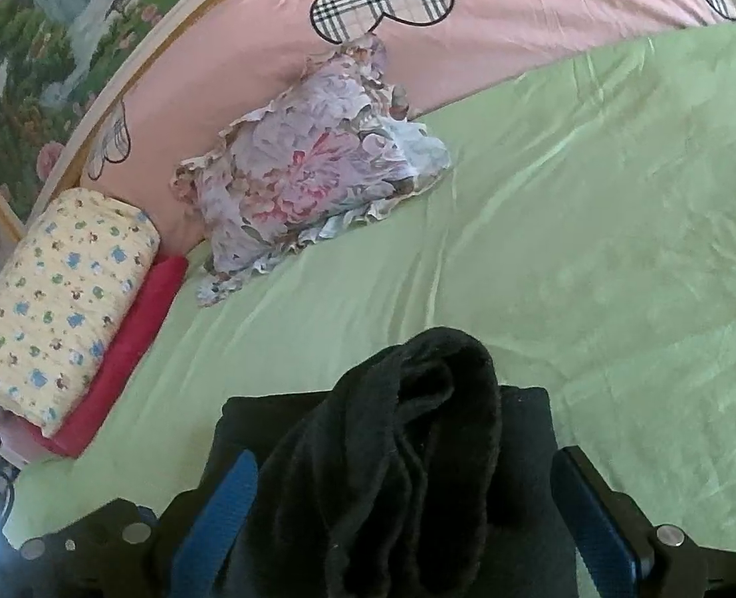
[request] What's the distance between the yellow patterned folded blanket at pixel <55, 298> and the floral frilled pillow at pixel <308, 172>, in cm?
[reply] 56.1 cm
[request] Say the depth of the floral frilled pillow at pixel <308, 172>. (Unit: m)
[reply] 0.556 m
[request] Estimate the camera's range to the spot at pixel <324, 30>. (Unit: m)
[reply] 0.527 m
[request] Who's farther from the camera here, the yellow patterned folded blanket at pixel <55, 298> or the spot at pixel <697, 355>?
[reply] the yellow patterned folded blanket at pixel <55, 298>
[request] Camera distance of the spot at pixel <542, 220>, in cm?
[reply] 33.2 cm
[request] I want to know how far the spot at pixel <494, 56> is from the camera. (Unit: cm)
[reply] 51.2 cm
